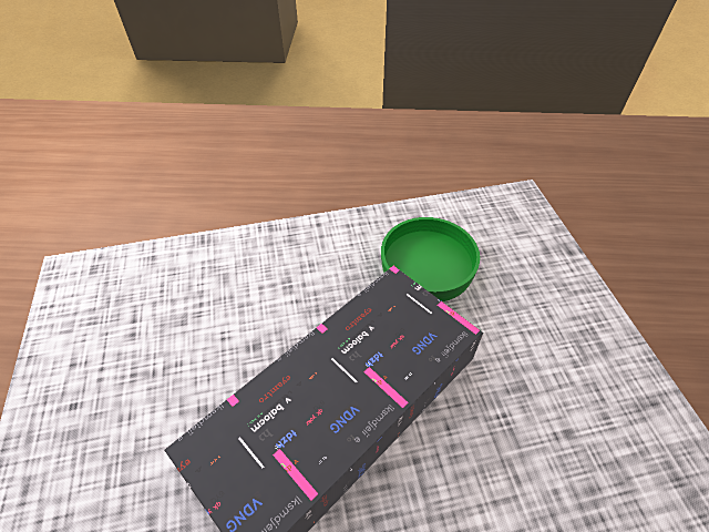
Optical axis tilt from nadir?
approx. 39°
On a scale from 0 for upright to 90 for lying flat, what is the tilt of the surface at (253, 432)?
approx. 90°
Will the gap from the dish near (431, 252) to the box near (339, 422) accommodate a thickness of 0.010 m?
no
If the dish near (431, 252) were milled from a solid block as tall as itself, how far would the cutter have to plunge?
approx. 0.017 m
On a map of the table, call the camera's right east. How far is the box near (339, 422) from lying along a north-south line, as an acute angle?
approx. 46°
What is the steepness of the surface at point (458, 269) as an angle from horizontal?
approx. 0°
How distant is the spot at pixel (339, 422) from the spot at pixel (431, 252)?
approx. 0.221 m
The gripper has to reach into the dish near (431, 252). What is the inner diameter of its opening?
approx. 0.092 m
